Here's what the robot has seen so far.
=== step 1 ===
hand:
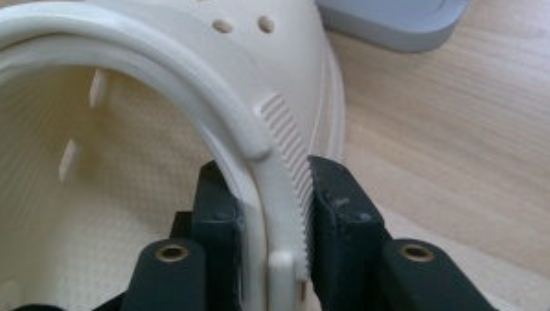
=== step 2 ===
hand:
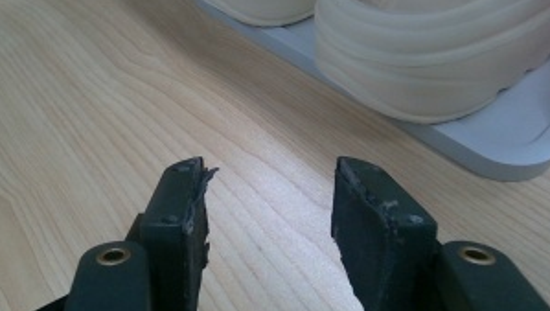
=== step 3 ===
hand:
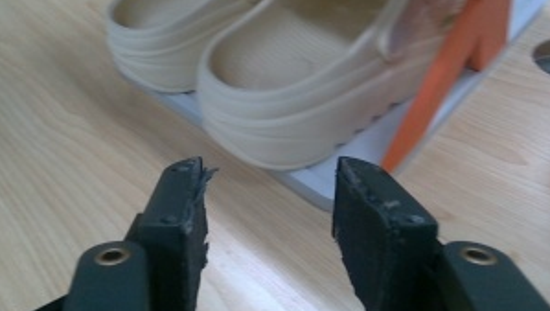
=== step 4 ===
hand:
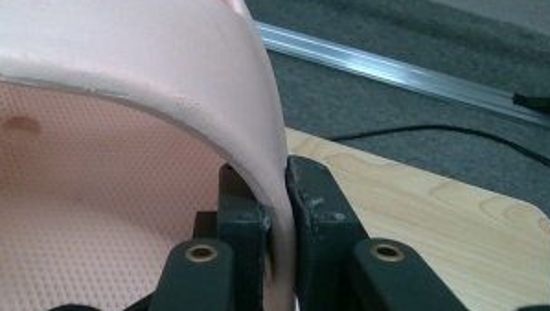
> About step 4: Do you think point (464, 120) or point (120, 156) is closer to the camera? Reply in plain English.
The closer one is point (120, 156).
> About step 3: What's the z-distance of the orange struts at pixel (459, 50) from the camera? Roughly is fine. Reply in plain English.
Its depth is about 8 inches.
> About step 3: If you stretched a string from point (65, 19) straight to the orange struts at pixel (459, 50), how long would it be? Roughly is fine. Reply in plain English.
Looks like 14 inches.
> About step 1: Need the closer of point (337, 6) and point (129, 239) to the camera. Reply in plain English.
Looks like point (129, 239).
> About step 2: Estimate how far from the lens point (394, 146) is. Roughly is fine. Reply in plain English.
It's about 8 inches away.
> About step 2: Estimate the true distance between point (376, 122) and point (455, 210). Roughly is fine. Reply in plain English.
Looks like 2 inches.
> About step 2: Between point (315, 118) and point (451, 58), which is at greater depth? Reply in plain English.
That's point (315, 118).
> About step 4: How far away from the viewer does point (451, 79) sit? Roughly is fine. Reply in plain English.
Depth: 50 inches.
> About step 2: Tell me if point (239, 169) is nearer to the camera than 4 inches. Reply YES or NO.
NO.
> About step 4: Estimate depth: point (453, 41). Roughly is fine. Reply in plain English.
It's roughly 53 inches from the lens.
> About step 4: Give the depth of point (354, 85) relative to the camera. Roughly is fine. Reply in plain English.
Estimated at 49 inches.
